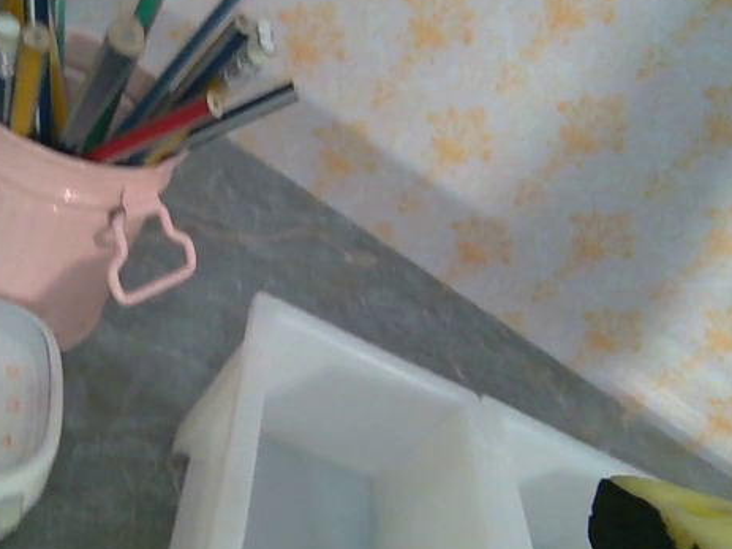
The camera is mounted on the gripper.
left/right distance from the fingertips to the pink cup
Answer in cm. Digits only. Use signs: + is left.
9.3

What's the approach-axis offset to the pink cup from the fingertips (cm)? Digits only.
14.4

